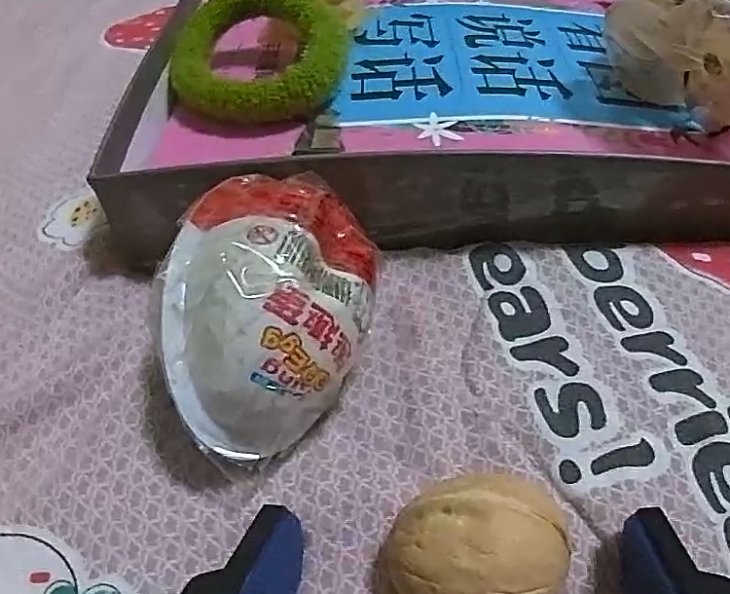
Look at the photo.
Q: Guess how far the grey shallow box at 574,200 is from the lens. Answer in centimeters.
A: The camera is 16.9 centimeters from the grey shallow box at 574,200.
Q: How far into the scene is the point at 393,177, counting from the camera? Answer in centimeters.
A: Depth: 16.4 centimeters.
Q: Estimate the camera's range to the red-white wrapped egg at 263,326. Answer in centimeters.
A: It's 11.6 centimeters away.
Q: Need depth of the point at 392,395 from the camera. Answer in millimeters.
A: The point at 392,395 sits about 145 millimeters away.
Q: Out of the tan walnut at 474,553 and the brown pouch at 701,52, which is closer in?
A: Going with the tan walnut.
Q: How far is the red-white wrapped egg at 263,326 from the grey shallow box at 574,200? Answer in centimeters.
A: Looks like 10.3 centimeters.
